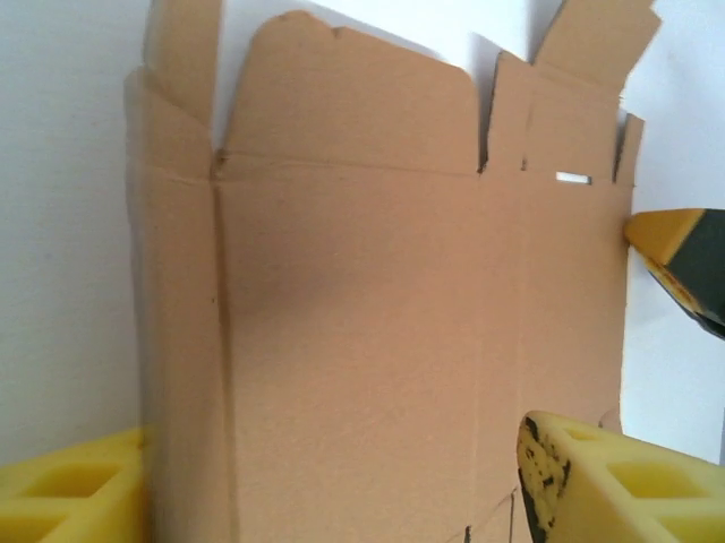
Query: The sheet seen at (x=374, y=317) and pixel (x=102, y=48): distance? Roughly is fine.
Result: 93 millimeters
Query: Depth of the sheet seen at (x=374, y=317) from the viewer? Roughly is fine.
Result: 135 millimeters
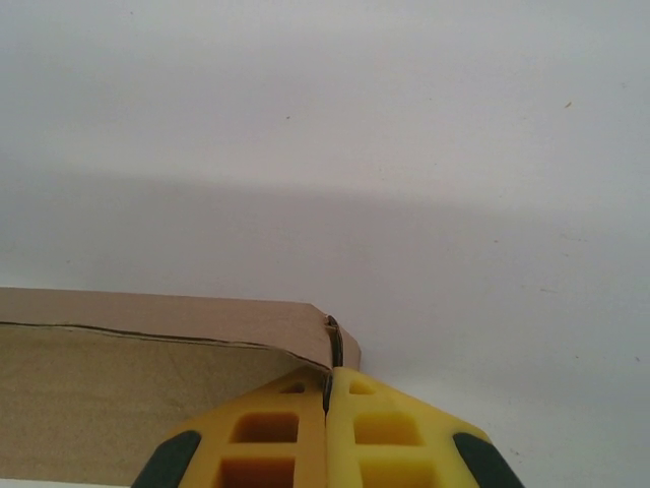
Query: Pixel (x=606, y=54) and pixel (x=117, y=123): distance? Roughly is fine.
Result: 324 millimeters
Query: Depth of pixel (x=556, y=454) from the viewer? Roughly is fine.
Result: 180 millimeters
